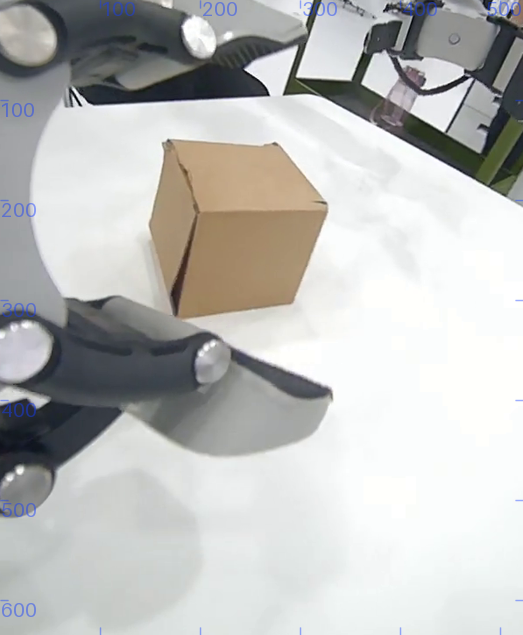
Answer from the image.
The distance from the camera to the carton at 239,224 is 23.1 cm.
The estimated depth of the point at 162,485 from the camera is 20.2 cm.
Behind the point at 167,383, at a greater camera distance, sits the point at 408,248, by 29.2 cm.
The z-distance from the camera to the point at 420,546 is 20.3 cm.
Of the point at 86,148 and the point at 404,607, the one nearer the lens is the point at 404,607.
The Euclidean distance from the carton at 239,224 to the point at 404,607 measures 18.8 cm.
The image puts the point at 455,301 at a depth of 33.5 cm.
